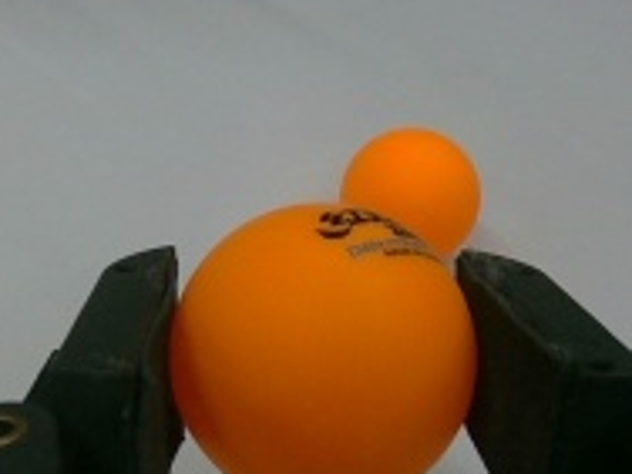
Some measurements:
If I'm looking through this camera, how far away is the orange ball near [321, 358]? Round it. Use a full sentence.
Relative to the camera, the orange ball near [321, 358] sits at a depth of 3in.
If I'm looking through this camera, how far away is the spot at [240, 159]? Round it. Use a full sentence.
Relative to the camera, the spot at [240, 159] sits at a depth of 10in.
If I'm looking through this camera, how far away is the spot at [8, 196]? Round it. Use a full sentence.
Relative to the camera, the spot at [8, 196] sits at a depth of 9in.
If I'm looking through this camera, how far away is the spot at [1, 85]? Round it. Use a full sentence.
Relative to the camera, the spot at [1, 85] sits at a depth of 10in.
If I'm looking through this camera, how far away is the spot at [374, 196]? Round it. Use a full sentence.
Relative to the camera, the spot at [374, 196] sits at a depth of 8in.
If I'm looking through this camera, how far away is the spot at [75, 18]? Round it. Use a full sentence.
Relative to the camera, the spot at [75, 18] sits at a depth of 12in.
